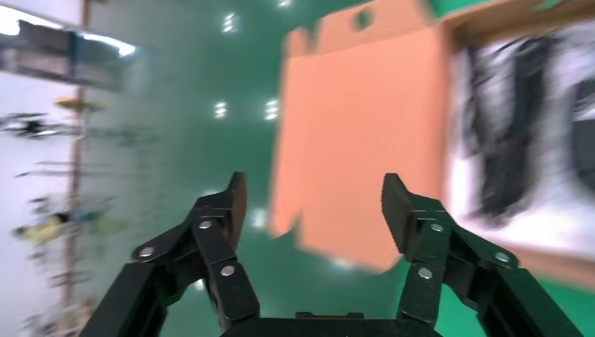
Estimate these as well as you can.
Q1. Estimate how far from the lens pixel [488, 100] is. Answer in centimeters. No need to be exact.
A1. It's about 31 centimeters away.

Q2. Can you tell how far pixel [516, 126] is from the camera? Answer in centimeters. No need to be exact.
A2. Around 29 centimeters.

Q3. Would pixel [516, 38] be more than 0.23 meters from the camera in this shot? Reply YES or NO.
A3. YES

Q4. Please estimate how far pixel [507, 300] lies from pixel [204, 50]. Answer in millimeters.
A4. I get 821 millimeters.

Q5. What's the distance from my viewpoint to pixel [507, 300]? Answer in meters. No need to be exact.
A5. It's about 0.09 meters away.

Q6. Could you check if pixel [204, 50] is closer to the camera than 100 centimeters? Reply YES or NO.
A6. YES

